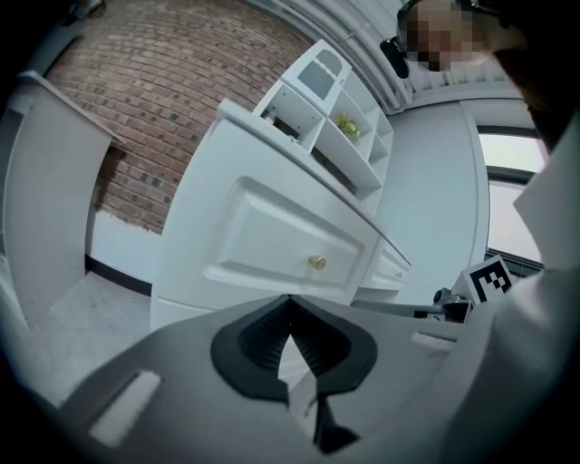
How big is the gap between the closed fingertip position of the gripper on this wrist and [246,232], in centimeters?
9.1

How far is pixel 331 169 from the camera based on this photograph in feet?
3.392

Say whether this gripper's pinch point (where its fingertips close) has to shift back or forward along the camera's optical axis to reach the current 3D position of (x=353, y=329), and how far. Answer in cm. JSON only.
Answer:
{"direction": "back", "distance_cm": 6.0}

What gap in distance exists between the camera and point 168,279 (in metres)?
0.119

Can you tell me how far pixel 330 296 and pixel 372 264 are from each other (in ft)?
0.516

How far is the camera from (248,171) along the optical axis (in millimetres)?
143

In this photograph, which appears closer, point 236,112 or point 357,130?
point 236,112

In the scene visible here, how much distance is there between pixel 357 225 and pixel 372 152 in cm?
117.5

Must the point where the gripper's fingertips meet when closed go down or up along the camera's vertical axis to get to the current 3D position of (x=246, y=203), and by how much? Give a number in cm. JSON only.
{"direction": "up", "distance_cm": 8.4}

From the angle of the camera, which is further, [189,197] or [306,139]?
[306,139]

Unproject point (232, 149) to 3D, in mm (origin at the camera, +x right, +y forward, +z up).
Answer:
(-62, 129, 87)

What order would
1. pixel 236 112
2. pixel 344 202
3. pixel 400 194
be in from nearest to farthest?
pixel 236 112 → pixel 344 202 → pixel 400 194

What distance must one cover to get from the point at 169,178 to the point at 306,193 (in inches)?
30.29

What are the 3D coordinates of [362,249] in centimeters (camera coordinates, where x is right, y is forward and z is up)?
(16.1, 28.4, -4.5)

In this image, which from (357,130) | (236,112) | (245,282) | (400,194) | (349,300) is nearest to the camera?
(236,112)

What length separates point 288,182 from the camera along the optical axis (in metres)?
0.169

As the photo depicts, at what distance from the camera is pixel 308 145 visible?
1.922 ft

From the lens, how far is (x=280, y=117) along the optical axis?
2.193ft

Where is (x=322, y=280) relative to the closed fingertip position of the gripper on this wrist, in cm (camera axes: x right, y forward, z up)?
(5.0, 12.6, -3.9)

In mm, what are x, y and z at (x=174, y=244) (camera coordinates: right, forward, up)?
(-121, 119, -16)

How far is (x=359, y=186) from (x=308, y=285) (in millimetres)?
1169

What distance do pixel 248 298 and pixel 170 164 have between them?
0.795 metres

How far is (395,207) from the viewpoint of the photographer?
3.433 ft

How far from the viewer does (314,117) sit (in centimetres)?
58.7

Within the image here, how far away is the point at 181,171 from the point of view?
0.576 m

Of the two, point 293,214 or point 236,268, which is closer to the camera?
point 236,268

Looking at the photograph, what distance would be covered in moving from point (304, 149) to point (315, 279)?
606mm
